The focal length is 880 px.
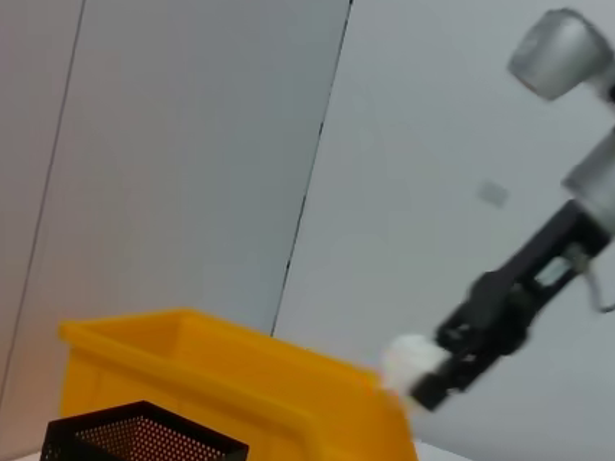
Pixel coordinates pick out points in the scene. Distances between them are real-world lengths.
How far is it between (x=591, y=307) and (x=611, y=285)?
0.095 feet

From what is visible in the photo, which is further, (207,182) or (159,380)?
(207,182)

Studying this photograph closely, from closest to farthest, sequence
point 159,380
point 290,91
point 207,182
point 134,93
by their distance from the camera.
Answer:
point 159,380
point 134,93
point 207,182
point 290,91

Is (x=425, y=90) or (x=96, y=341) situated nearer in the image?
(x=96, y=341)

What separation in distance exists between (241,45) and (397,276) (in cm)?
30.6

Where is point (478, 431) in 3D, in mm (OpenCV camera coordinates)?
(176, 207, 898)

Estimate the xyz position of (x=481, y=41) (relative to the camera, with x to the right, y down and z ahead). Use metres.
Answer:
(0.178, -0.194, 0.899)

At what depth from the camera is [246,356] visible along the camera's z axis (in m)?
0.64

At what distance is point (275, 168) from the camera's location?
0.88 meters

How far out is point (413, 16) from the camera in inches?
36.41

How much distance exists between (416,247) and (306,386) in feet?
1.10

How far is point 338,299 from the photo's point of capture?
0.95 meters

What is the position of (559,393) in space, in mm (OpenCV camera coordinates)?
(251, 163, 870)

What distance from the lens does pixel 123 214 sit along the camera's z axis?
0.67 metres

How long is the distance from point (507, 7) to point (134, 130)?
430 mm

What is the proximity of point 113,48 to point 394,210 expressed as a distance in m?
0.40

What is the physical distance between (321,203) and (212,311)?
7.49 inches

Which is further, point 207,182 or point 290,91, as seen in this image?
point 290,91

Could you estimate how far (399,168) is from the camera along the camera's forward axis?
0.93 m

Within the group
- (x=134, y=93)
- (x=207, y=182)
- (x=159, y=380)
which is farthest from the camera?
(x=207, y=182)

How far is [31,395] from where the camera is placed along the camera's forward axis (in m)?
0.63

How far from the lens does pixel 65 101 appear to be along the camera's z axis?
584 mm

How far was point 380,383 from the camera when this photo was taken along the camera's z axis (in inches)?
23.78
